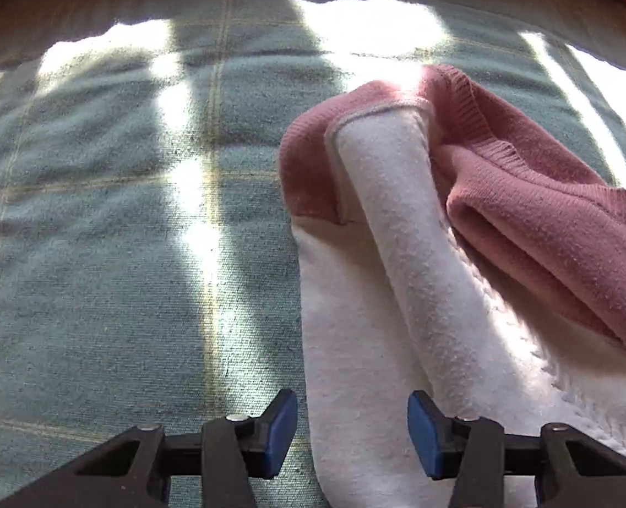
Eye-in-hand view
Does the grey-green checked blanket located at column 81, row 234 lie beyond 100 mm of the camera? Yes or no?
Yes.

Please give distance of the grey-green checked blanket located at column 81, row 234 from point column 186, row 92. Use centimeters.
My estimate is 11.9 cm.

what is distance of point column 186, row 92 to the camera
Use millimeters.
It's about 265 mm away.

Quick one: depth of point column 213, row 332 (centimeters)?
About 21.6 cm from the camera.

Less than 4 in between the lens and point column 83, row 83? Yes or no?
No.

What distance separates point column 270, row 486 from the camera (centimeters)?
Somewhere near 19.3 cm.

